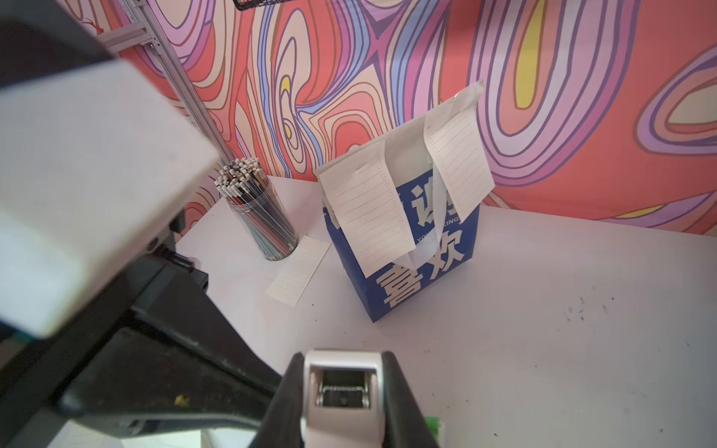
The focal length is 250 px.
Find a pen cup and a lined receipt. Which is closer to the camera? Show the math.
Pen cup: at (262, 213), depth ≈ 44.5 cm
Lined receipt: at (359, 189), depth ≈ 25.8 cm
Depths: 25.8 < 44.5
Answer: lined receipt
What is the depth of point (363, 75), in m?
0.468
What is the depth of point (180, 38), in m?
0.560
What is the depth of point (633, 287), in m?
0.354
